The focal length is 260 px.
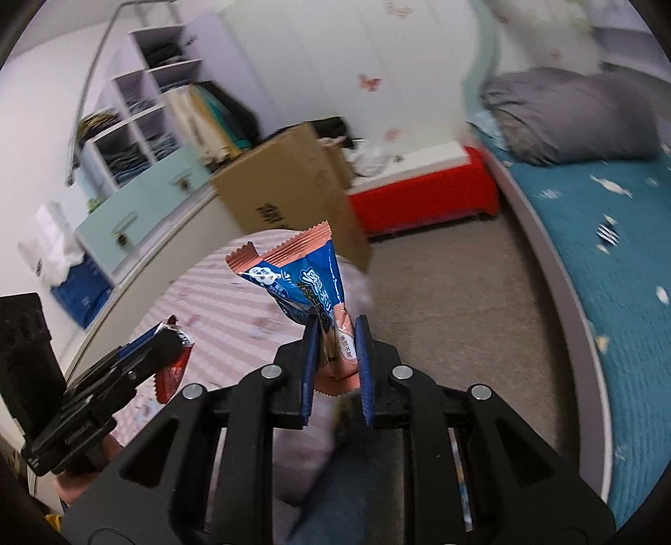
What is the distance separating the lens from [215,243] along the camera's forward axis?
1.102m

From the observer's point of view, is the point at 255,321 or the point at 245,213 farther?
the point at 245,213

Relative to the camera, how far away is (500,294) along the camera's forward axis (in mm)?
912

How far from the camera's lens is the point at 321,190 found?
1.103 m

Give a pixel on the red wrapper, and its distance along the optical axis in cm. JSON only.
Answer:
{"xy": [170, 375], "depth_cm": 11.9}

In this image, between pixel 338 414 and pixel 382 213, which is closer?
pixel 338 414

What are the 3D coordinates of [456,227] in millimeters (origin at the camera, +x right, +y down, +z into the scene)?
(674, -174, 1348)

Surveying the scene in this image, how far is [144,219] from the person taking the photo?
865 millimetres

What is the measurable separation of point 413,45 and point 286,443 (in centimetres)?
163.9

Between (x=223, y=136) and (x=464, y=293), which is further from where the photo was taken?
(x=223, y=136)

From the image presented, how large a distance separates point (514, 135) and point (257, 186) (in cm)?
107.2

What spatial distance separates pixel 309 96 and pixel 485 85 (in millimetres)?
1050

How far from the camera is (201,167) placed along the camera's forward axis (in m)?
1.148

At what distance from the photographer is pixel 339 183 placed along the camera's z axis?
130.0 cm

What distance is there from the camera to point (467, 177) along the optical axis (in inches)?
44.72

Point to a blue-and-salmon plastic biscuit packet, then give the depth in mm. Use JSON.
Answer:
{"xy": [302, 281], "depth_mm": 110}

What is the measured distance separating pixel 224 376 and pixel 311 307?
216 mm

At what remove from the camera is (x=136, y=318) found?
705 mm

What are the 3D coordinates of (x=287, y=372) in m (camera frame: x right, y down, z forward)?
(-0.017, 0.038, 0.080)
